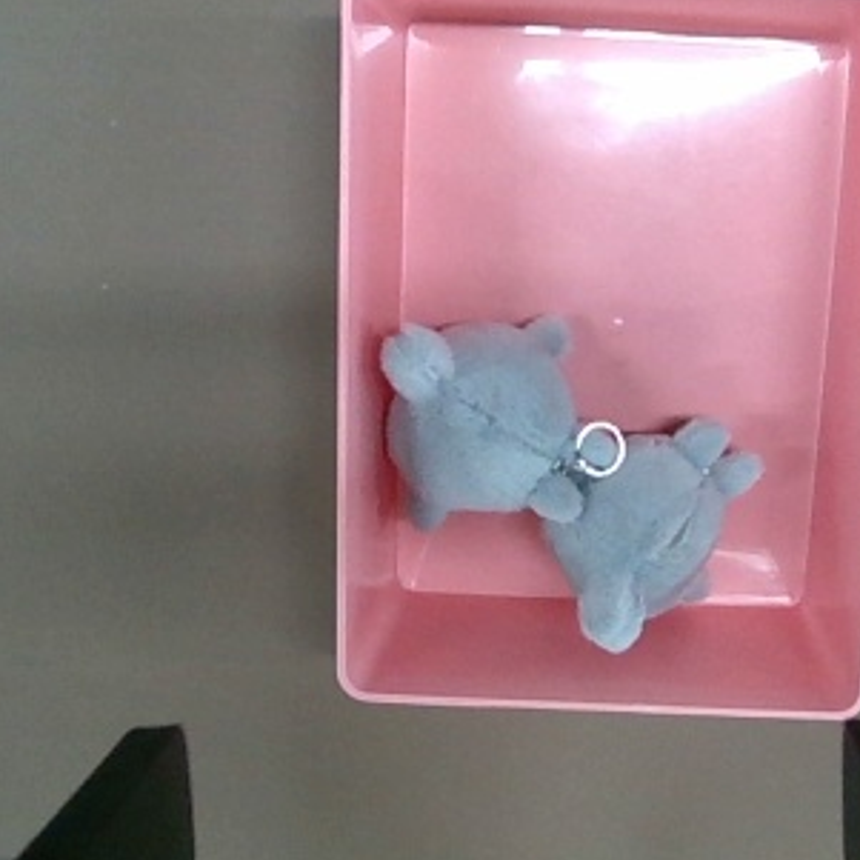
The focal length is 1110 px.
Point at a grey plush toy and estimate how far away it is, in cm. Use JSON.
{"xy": [635, 547], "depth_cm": 51.6}
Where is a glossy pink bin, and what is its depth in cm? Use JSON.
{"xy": [670, 164], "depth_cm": 55.2}
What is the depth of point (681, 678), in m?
0.52
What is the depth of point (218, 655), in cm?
59.8
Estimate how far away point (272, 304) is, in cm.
56.4
